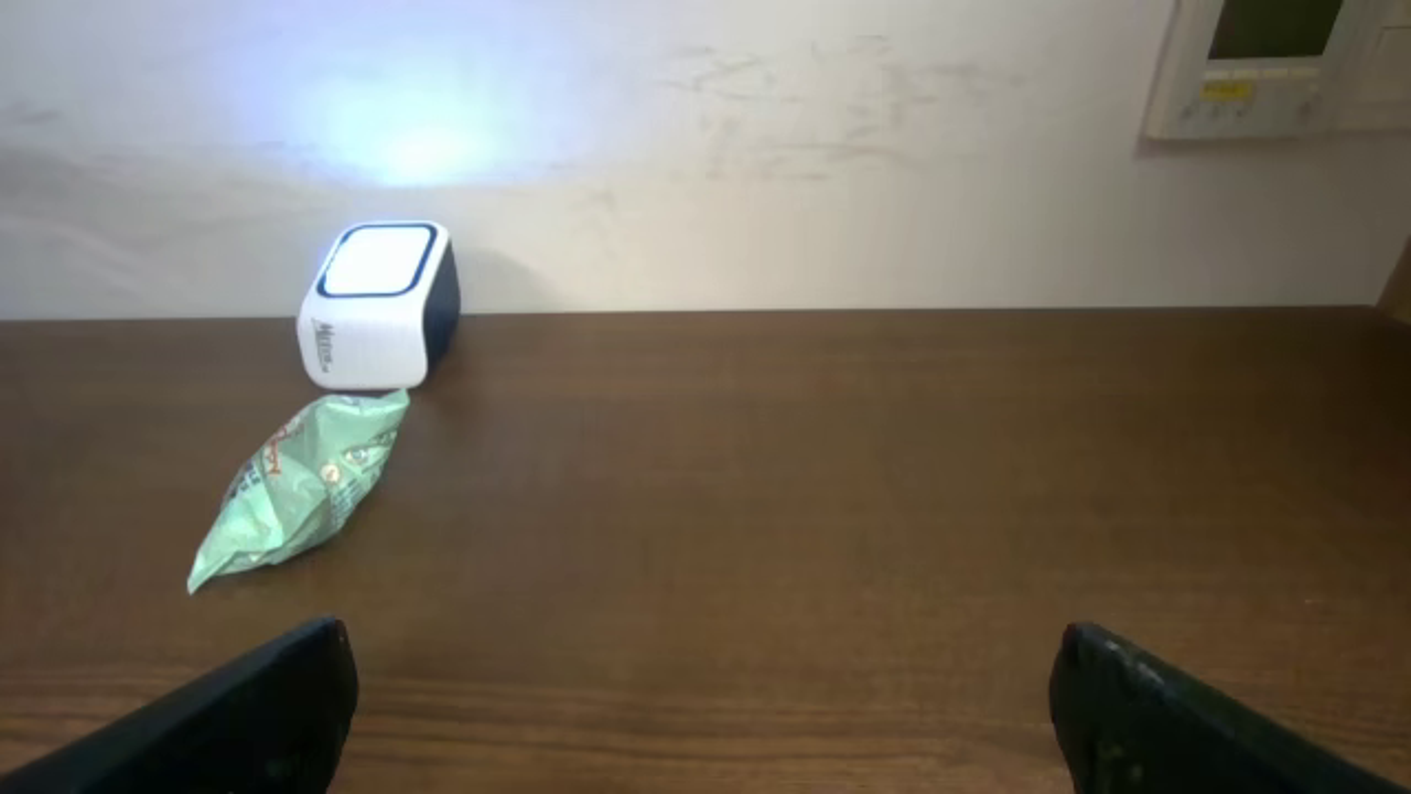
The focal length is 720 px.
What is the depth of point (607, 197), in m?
0.591
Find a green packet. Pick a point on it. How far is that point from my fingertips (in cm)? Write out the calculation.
Where the fingertips would meet: at (697, 657), depth ≈ 9.5 cm
Green packet: at (300, 486), depth ≈ 35.2 cm
Forward = object depth - fingertip depth = 35.2 - 9.5 = 25.7 cm
Right of the fingertips ≈ -19.7 cm
Down from the fingertips ≈ 1.1 cm
Straight-line distance = √(forward² + right² + down²) = √(25.7² + (-19.7)² + 1.1²) = 32.4 cm
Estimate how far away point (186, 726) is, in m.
0.066
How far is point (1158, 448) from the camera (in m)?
0.435
